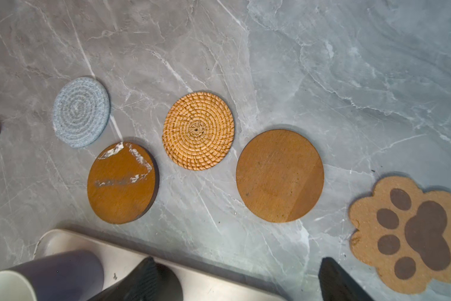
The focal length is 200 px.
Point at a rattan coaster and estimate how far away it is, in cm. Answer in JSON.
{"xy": [198, 123], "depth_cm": 28.7}
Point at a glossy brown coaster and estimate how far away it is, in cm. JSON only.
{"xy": [280, 166], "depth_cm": 25.5}
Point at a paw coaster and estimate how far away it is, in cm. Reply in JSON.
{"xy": [412, 236], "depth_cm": 22.6}
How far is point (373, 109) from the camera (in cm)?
25.5
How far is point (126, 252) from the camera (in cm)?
28.2
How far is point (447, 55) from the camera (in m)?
0.250
